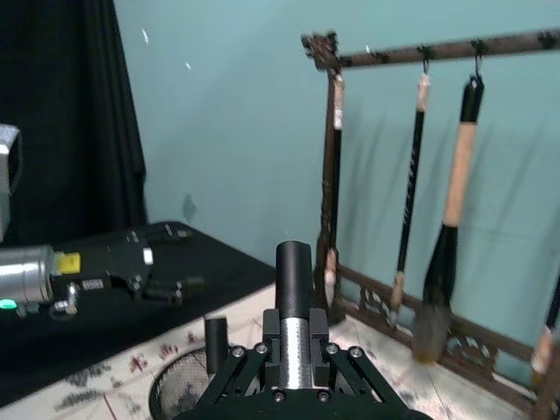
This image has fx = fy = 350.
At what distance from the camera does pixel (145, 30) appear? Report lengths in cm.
76.7 centimeters

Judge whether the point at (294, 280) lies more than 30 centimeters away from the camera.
no

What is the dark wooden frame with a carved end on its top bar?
It is a rack for hanging brushes.

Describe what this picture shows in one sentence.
A black gripper holds a black and silver cylinder in front of a dark wooden rack of hanging brushes, with another robot arm at the left and a pale blue-green wall behind.

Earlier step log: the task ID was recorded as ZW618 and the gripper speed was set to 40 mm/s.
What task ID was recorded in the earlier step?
The task ID was ZW618.

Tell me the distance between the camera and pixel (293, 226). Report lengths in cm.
58.7 centimeters

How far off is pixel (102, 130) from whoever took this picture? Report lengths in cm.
83.2 centimeters

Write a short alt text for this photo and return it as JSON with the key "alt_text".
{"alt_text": "Robot gripper holding a black and silver cylinder near a wooden rack of hanging brushes"}

